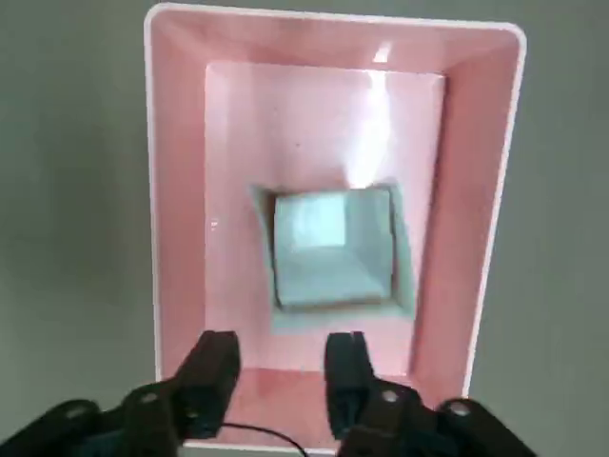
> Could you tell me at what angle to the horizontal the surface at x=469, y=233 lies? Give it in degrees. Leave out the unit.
86
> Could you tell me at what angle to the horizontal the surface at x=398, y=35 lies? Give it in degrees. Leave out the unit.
87
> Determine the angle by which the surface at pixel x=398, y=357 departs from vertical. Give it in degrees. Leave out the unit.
90
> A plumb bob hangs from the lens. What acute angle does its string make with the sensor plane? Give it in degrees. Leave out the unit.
79
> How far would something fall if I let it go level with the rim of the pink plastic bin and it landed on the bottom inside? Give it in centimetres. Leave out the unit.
9.9
